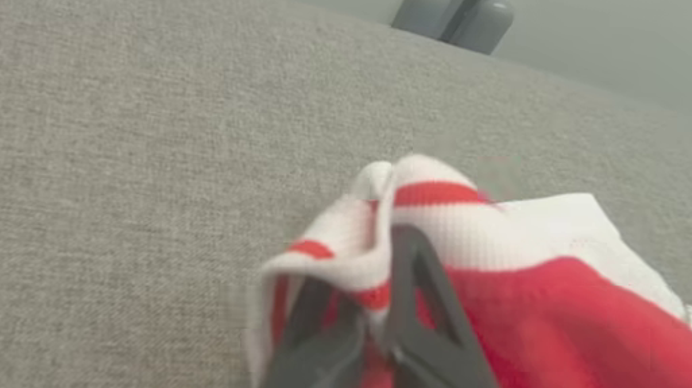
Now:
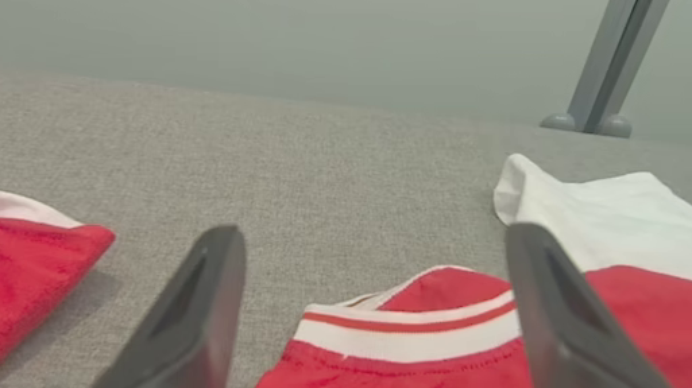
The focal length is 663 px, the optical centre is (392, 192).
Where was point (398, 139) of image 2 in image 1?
[171, 58]
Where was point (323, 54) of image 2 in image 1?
out of view
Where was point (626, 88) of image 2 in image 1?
out of view
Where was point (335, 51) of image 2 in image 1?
out of view
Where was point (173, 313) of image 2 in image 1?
on the gripper
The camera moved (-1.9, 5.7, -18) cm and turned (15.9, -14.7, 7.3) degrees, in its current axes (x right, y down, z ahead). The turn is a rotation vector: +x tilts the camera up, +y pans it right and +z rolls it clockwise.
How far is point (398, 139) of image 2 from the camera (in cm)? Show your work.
In image 1: (171, 58)
Lens distortion: small
Corrected for the turn = (171, 58) rotated by (-15.9, 14.7, -7.3) degrees = (348, 263)
Parallax in y = 263 - 139 = 124 px
Pixels from centre = 263 - 192 = 71 px
Depth = (focal length * move down - pixels from centre * move ahead) / parallax = (663 * 5.7 - 71 * (-18)) / 124 = (3779.1 - (-1278)) / 124 = 5057.1 / 124 = 40.8 cm
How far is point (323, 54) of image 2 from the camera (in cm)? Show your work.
In image 1: out of view, so can't triangulate
Depth by eye ≈ 69.5 cm
